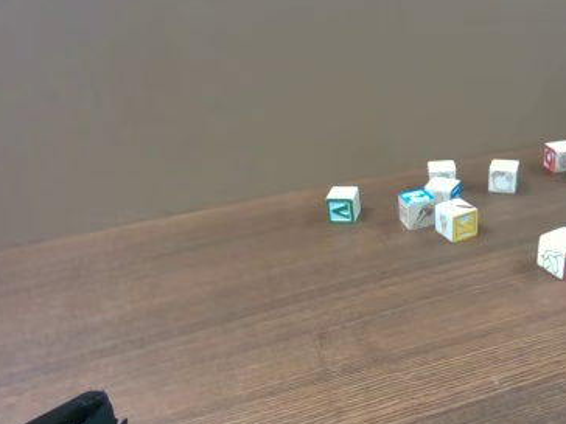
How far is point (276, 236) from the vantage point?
0.538 m

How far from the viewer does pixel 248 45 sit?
561 mm

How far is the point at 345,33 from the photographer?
0.566m

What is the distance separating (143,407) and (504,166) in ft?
1.401

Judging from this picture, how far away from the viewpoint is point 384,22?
1.857ft

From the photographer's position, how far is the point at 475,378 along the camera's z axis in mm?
312

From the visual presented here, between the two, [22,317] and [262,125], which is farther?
[262,125]

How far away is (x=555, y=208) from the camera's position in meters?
0.488

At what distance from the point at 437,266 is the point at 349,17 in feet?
0.973

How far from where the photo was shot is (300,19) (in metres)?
0.555

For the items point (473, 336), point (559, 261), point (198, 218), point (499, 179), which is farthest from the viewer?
point (198, 218)

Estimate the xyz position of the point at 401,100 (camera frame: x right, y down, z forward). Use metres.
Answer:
(0.145, -0.136, 0.604)

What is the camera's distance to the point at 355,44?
57.2cm

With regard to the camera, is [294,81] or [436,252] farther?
[294,81]

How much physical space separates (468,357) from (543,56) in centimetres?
45.2

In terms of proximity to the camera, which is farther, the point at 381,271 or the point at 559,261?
the point at 381,271

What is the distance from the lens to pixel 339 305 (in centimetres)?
41.2

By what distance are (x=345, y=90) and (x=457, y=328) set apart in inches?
13.05

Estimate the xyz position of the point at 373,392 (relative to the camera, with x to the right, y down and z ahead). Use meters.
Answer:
(0.059, 0.118, 0.319)

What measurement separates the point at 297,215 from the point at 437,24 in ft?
0.897

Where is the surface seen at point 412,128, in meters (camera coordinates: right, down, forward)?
(0.163, -0.105, 0.621)

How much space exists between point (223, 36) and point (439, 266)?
32.8cm

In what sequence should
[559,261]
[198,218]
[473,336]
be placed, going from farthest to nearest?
[198,218] > [559,261] > [473,336]
